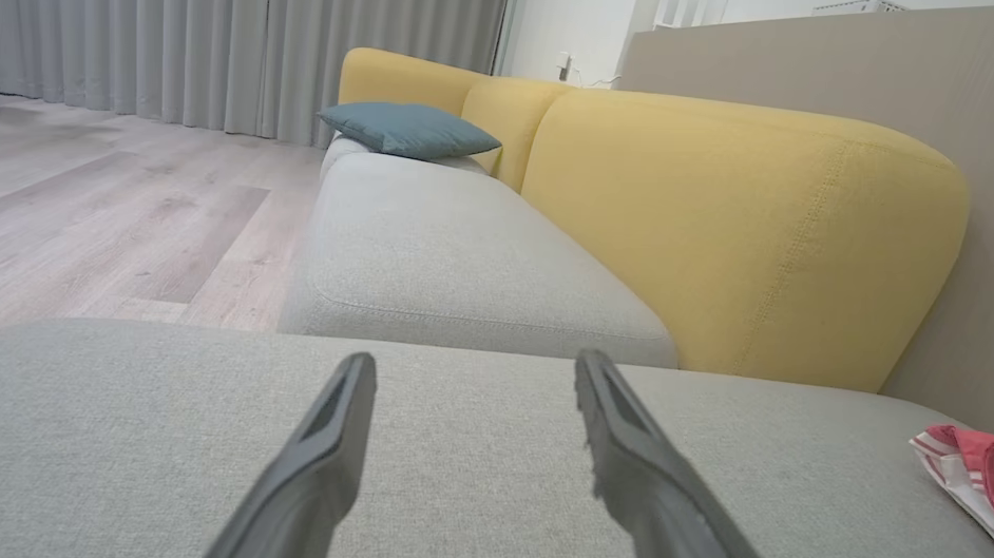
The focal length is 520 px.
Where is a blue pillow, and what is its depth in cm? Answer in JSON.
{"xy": [417, 132], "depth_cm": 165.9}
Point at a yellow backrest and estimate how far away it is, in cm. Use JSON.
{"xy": [773, 218], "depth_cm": 67.7}
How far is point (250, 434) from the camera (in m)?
0.319
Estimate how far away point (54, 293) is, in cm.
112.5
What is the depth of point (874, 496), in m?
0.384
